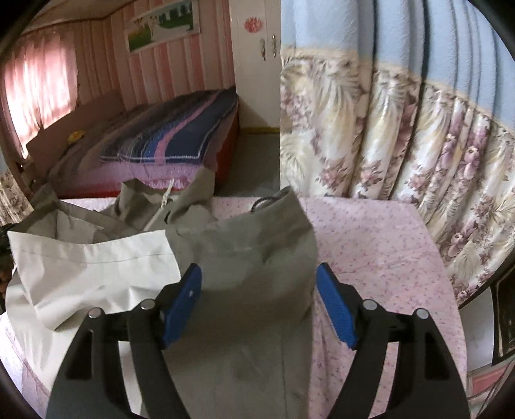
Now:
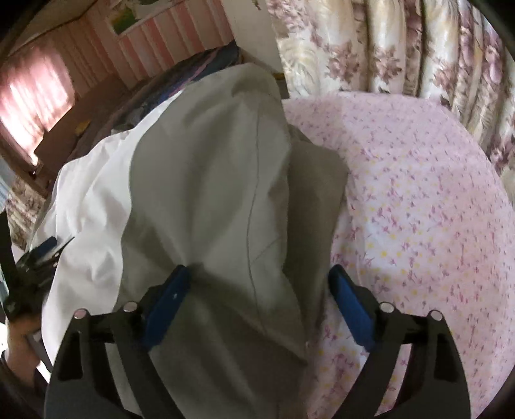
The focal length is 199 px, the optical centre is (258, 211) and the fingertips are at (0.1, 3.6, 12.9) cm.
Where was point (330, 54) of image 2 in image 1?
[324, 166]
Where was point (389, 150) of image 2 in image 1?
[352, 263]
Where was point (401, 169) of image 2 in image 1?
[357, 279]
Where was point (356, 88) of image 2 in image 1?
[339, 194]
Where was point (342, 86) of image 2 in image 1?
[328, 192]
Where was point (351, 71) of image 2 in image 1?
[338, 181]
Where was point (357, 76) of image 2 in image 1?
[342, 183]
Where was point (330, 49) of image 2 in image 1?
[326, 161]
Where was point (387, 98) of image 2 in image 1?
[363, 205]
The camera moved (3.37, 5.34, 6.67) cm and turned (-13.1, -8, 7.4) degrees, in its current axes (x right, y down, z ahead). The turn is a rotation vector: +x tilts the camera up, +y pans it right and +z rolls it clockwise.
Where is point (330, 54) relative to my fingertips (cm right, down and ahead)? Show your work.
In image 1: (324, 166)
Lens distortion: too large to triangulate
Estimated depth ≈ 18.5 cm
Right of the camera ≈ 9.4 cm
Down from the camera ≈ -20.5 cm
From the fingertips = (right, down, depth) − fingertips = (9.4, -20.5, 18.5) − (0.1, 3.6, 12.9) = (9.3, -24.1, 5.6) cm
Would the fingertips close on that exact spot? no
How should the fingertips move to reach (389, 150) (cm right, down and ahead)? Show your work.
In image 1: (352, 263)
Lens distortion: too large to triangulate
Estimated depth ≈ 14.9 cm
Right of the camera ≈ 12.3 cm
Down from the camera ≈ -5.7 cm
From the fingertips = (right, down, depth) − fingertips = (12.3, -5.7, 14.9) − (0.1, 3.6, 12.9) = (12.2, -9.3, 2.0) cm
Would the fingertips close on that exact spot? no
